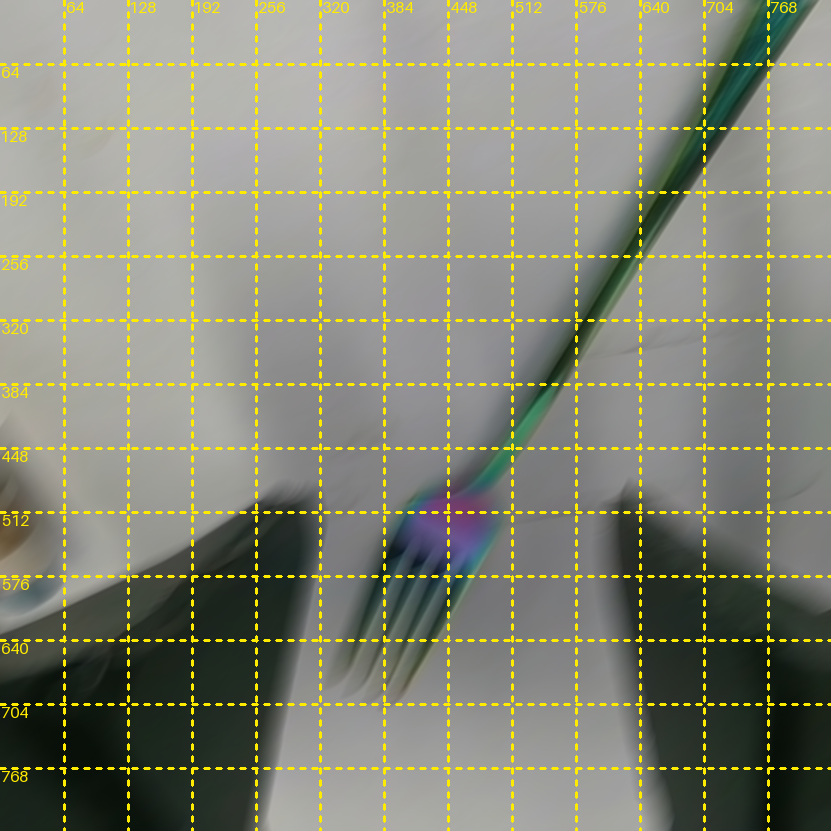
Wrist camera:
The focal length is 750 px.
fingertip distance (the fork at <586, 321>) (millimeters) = 47
